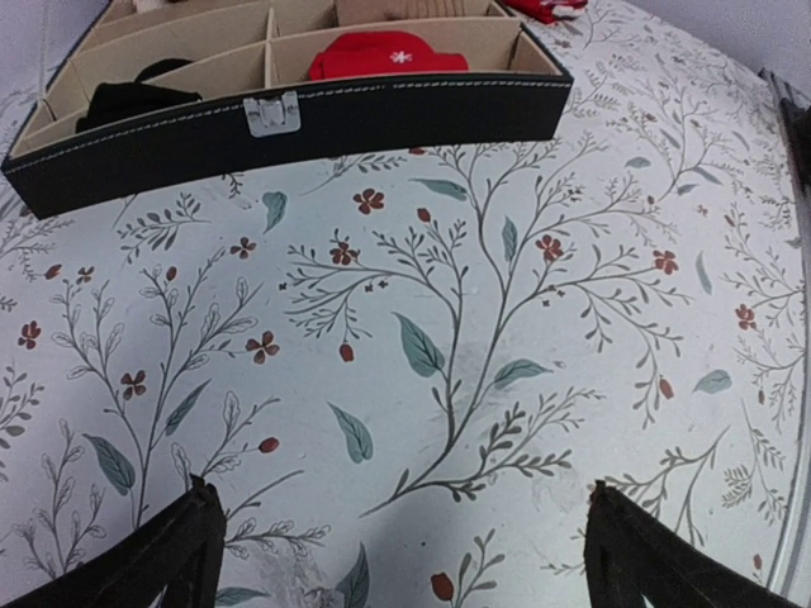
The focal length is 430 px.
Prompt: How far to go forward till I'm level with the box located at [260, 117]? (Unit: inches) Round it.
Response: Roughly 6 in

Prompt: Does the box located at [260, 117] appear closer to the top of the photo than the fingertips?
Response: Yes

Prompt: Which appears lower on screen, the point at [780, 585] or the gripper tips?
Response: The point at [780, 585]

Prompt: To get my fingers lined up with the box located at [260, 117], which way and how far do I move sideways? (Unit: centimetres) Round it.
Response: 7 cm to the left

